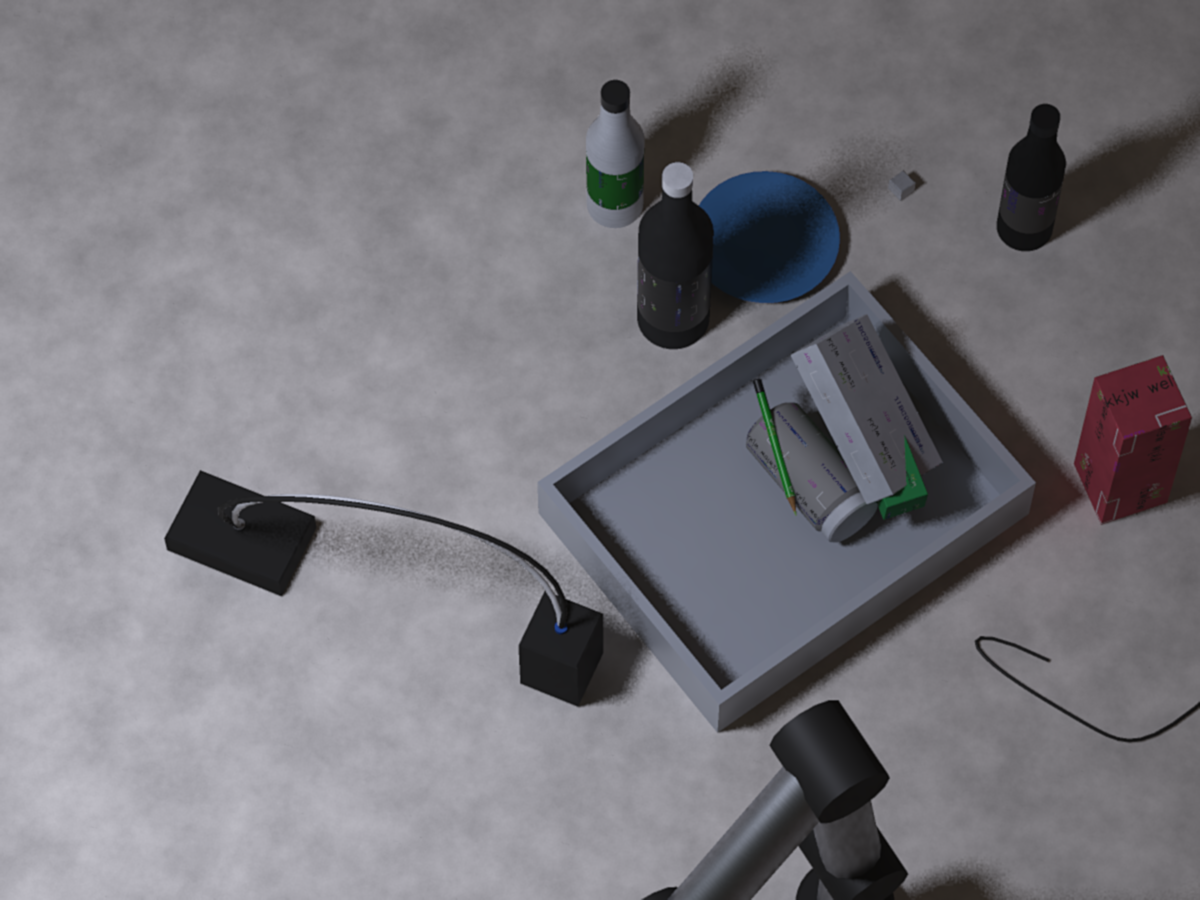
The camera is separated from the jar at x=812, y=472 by 4.14 m.
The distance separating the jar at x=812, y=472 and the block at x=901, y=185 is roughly 0.38 m.
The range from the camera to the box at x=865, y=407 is 4.11 m.
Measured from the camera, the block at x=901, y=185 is 4.34 m away.
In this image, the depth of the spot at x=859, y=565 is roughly 4.17 m.
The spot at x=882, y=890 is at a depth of 3.86 m.
